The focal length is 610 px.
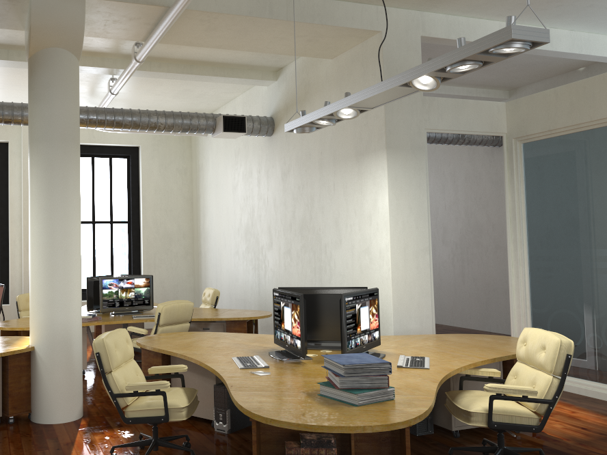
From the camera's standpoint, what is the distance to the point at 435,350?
561 cm

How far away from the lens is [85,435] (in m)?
5.24

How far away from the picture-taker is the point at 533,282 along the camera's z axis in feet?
25.9

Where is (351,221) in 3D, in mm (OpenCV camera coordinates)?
(582, -82, 7833)

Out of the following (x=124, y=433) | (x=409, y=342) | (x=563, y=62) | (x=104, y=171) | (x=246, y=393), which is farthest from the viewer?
(x=104, y=171)

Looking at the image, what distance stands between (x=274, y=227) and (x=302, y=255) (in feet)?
3.24

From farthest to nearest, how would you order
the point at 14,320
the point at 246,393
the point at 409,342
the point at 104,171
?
the point at 104,171, the point at 14,320, the point at 409,342, the point at 246,393

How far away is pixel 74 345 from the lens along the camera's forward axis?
18.8ft

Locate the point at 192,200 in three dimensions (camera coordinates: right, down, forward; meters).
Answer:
(-2.45, -0.60, 13.25)

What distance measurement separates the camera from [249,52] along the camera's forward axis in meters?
8.58

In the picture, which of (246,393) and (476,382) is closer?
(246,393)

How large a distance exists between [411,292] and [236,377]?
3.42 meters

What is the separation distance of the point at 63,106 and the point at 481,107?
16.4ft

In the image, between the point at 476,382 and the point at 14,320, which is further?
the point at 14,320

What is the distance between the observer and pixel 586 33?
884 centimetres

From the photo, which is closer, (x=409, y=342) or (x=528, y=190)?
(x=409, y=342)

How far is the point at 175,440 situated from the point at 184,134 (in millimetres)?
8006

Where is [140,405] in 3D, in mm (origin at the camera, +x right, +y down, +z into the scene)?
(-1212, 1338, 4423)

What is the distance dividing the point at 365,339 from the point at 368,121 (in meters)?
3.18

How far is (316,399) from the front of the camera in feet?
12.3

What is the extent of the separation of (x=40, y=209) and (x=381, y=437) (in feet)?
12.6

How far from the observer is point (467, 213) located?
12.8m

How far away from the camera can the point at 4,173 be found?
11487mm
